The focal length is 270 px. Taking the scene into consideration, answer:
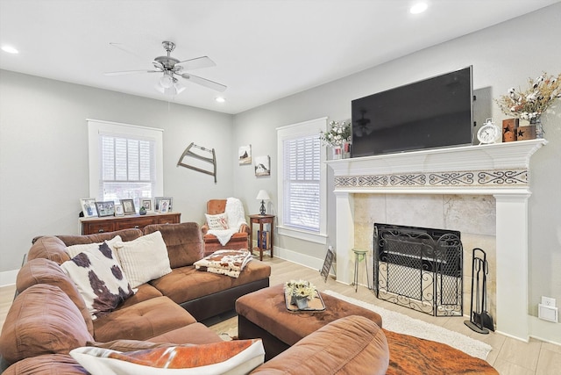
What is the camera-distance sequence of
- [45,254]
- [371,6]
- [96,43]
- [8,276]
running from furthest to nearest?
1. [8,276]
2. [96,43]
3. [371,6]
4. [45,254]

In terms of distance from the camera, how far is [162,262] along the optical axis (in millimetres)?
2643

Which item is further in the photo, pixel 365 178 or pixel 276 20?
pixel 365 178

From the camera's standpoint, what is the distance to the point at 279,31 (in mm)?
2744

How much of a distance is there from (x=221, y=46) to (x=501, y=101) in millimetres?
2943

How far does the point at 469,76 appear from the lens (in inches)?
101

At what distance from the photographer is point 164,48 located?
3.07 m

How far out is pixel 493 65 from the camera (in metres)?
2.63

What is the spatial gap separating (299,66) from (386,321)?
125 inches

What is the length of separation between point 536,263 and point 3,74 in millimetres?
6552

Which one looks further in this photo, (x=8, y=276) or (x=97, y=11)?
(x=8, y=276)

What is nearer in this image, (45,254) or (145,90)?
(45,254)

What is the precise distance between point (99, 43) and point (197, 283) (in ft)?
9.19

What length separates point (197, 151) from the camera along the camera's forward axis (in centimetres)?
545

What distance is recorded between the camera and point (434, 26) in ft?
8.73

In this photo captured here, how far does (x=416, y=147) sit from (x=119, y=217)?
425 centimetres

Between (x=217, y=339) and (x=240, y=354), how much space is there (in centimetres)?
98

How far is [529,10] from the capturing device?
2412mm

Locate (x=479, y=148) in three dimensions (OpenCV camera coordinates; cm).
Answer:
(186, -36, 250)

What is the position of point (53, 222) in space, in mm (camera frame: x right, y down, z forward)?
(-3362, 518, 3965)

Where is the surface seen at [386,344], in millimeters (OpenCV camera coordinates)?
(394, 586, 1001)

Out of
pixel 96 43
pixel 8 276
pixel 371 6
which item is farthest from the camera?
pixel 8 276

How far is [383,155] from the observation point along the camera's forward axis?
3244mm
